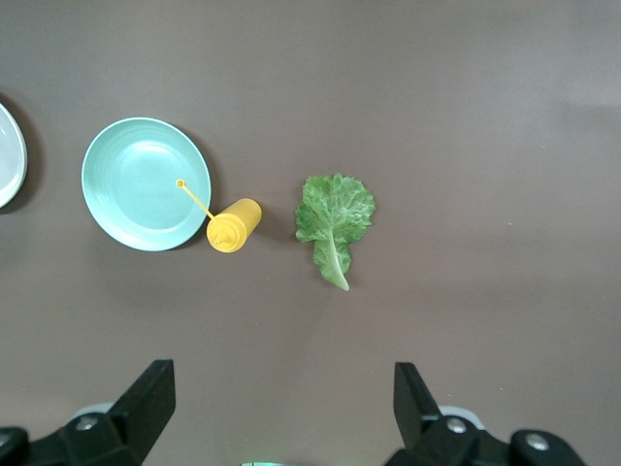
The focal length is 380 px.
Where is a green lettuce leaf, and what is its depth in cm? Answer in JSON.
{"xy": [333, 214], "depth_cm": 55.6}
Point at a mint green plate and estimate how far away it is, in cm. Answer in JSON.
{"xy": [137, 159], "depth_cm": 56.6}
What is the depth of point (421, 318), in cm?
60.3
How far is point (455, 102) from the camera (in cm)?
52.9
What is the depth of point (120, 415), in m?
0.113
